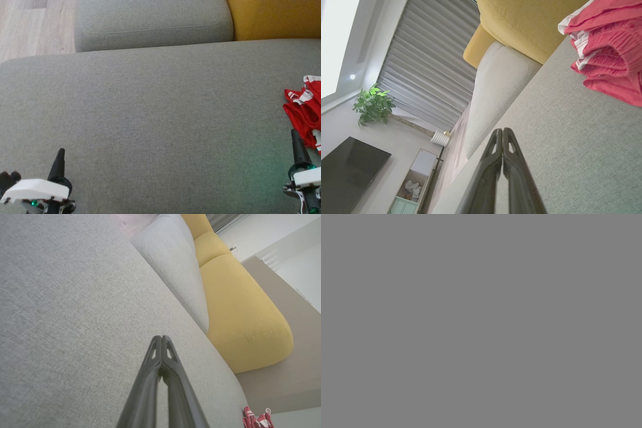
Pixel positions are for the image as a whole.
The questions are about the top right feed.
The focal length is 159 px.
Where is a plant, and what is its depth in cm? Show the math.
Location: (372, 105)
Endpoints: (367, 90), (379, 122)
Size in pixels = √((379 − 367)² + (122 − 90)²) = 34 px
Physical size ≈ 68.5 cm
Distance = focal length × physical size / size in pixels = 159 × 68.5 / 34 = 320.3 cm
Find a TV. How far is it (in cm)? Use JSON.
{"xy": [337, 178], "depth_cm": 207.9}
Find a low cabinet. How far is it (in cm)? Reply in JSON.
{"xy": [414, 185], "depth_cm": 256.0}
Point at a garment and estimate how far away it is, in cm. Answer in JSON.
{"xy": [636, 53], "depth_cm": 11.6}
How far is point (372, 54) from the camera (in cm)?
341.8
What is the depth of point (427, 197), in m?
2.721
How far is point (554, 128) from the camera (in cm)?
24.5
